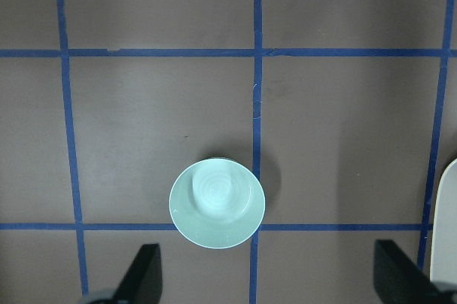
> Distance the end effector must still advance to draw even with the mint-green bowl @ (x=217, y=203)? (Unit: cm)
~31.3 centimeters
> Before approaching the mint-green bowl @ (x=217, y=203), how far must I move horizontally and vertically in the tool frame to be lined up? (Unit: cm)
4.4 centimeters to the left; 8.8 centimeters down
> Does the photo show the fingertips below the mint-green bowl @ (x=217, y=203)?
yes
